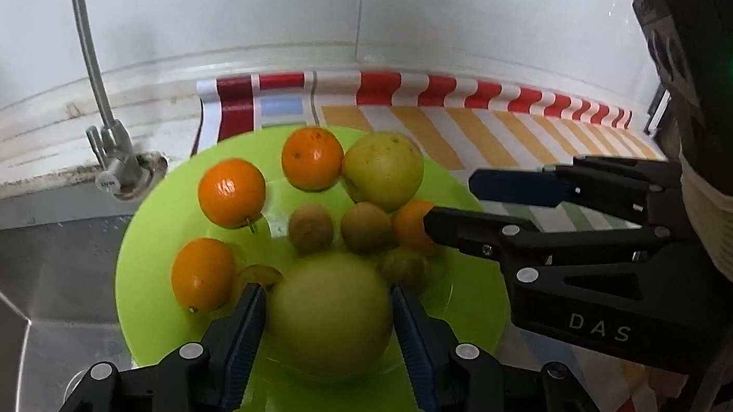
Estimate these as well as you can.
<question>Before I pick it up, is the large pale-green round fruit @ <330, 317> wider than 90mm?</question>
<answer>no</answer>
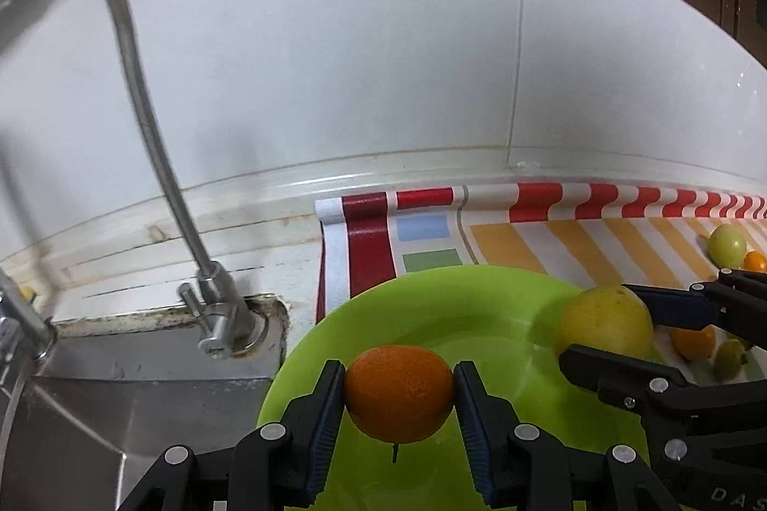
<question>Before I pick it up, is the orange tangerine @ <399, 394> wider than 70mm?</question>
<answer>no</answer>
